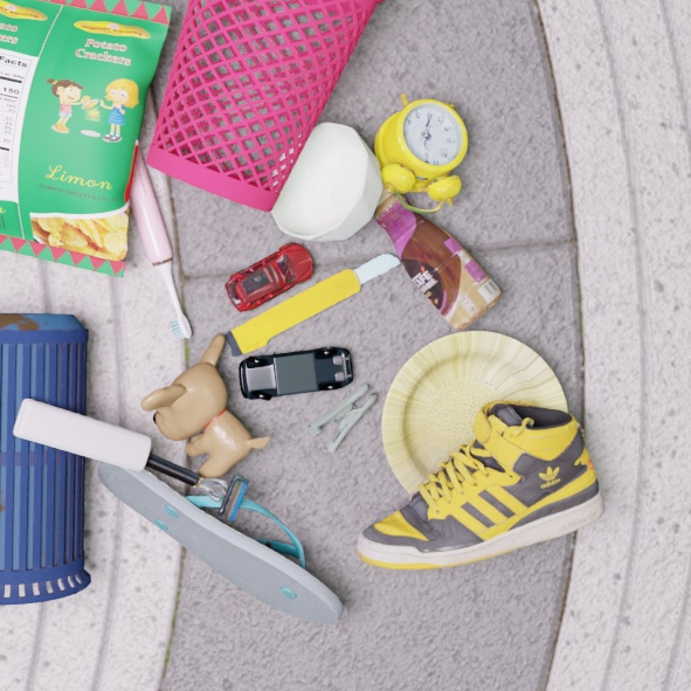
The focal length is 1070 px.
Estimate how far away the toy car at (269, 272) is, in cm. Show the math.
Edges: (228, 298), (311, 254)
True span parallel to the image plane: about 9.2 cm
Span in pixels = sqrt((311 - 228)^2 + (298 - 254)^2) = 94 px
Depth = focal length * true span / span in pixels = 1070 * 9.2 / 94 = 104.7 cm
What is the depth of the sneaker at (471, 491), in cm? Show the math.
Edges: (357, 546), (596, 472)
True span parallel to the image plane: about 23.3 cm
Span in pixels = sqrt((596 - 357)^2 + (546 - 472)^2) = 250 px
Depth = focal length * true span / span in pixels = 1070 * 23.3 / 250 = 99.7 cm
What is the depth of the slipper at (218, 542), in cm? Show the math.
Edges: (96, 468), (339, 618)
True span parallel to the image plane: about 27.5 cm
Span in pixels = sqrt((339 - 96)^2 + (618 - 468)^2) = 286 px
Depth = focal length * true span / span in pixels = 1070 * 27.5 / 286 = 102.9 cm
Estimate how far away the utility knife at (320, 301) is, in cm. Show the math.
Edges: (230, 347), (393, 254)
True span parallel to the image plane: about 18.5 cm
Span in pixels = sqrt((393 - 230)^2 + (347 - 254)^2) = 188 px
Depth = focal length * true span / span in pixels = 1070 * 18.5 / 188 = 105.3 cm
